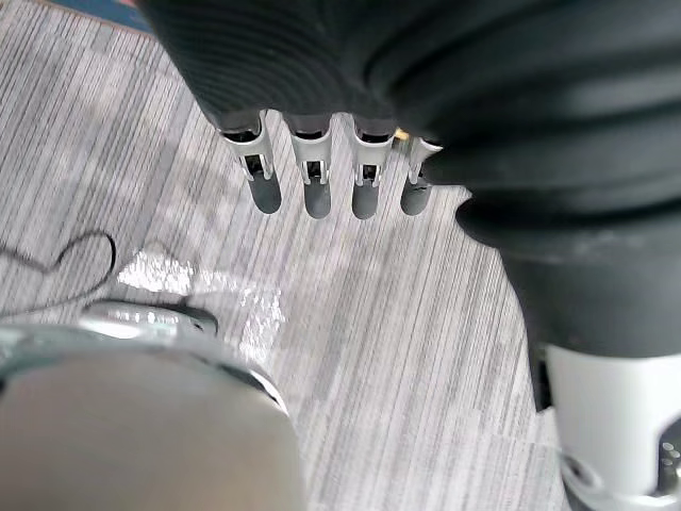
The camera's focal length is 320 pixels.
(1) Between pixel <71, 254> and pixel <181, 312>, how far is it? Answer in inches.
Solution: approx. 6.6 in
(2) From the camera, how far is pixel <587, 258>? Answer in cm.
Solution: approx. 5.0 cm
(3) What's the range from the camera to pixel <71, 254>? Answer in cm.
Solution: approx. 46.2 cm
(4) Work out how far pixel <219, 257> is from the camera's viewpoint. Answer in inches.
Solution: approx. 20.3 in
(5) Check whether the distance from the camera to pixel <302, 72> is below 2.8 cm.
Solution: no
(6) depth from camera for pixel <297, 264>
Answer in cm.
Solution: approx. 54.8 cm
